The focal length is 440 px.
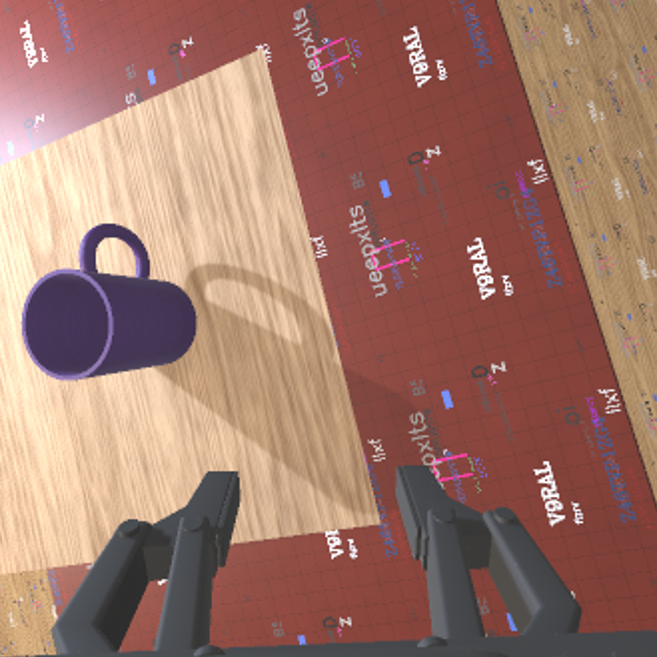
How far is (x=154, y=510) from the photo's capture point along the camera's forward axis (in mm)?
375

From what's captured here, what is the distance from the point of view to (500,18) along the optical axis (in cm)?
29.7

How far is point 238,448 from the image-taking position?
354 mm

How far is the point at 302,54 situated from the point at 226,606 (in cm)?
44.5

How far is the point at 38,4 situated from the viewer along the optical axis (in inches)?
15.55

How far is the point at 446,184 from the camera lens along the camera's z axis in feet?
1.012

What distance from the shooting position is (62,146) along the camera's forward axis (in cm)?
39.1

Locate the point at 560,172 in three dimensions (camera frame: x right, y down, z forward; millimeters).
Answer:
(542, -360, 1013)

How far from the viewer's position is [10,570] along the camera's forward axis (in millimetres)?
418

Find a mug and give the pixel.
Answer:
(80, 316)

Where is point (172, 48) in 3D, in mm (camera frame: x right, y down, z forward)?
(-129, -232, 361)

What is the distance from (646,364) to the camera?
978 millimetres
